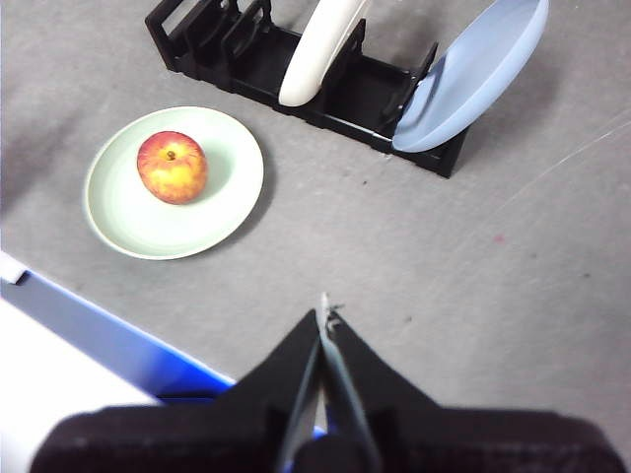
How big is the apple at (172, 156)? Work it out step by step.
True size: about 7.5 cm
Edge pixels: (172, 131), (172, 203)
Size in pixels = 203 - 131 = 72 px
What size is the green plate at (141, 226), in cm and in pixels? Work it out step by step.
True size: about 19.7 cm
Edge pixels: (86, 212), (260, 154)
Size in pixels = sqrt((260 - 86)^2 + (212 - 154)^2) = 183 px
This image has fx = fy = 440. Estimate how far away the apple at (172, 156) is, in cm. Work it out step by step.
Distance = focal length * true size / size in pixels = 440 * 7.5 / 72 = 45.8 cm
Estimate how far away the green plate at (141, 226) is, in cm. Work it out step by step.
Distance = focal length * true size / size in pixels = 440 * 19.7 / 183 = 47.4 cm
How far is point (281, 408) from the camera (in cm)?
7.3
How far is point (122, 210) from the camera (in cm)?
49.8
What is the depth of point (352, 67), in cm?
57.0
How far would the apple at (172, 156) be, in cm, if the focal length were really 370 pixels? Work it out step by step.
Distance = focal length * true size / size in pixels = 370 * 7.5 / 72 = 38.5 cm
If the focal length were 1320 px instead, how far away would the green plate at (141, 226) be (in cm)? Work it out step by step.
Distance = focal length * true size / size in pixels = 1320 * 19.7 / 183 = 142.1 cm
